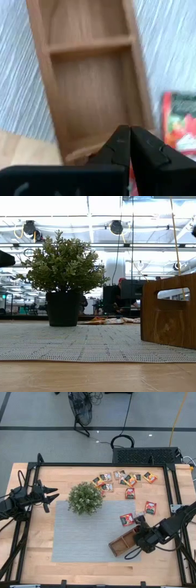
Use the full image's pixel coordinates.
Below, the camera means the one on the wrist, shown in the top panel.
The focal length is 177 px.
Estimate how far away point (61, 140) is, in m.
0.13
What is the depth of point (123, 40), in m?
0.16
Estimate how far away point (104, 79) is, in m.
0.17
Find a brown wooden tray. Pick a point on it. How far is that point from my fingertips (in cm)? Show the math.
Where the fingertips would meet: pixel (129, 128), depth ~ 10.9 cm
Brown wooden tray: pixel (90, 71), depth ~ 17.2 cm
Ahead = object depth - fingertip depth = 17.2 - 10.9 = 6.3 cm
Right of the fingertips ~ -3.2 cm
Down from the fingertips ~ -4.5 cm
Straight-line distance = sqrt(ahead**2 + right**2 + down**2) = sqrt(6.3**2 + (-3.2)**2 + (-4.5)**2) = 8.4 cm
